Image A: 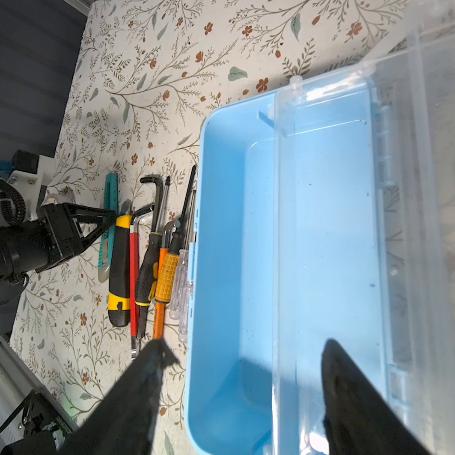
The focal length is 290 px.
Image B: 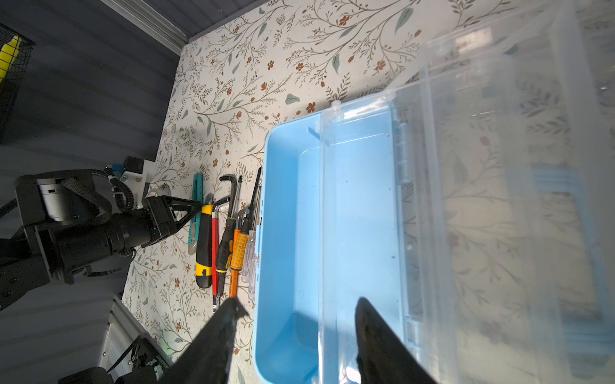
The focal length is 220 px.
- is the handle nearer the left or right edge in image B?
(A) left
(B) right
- (A) left
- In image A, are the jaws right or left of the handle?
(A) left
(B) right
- (B) right
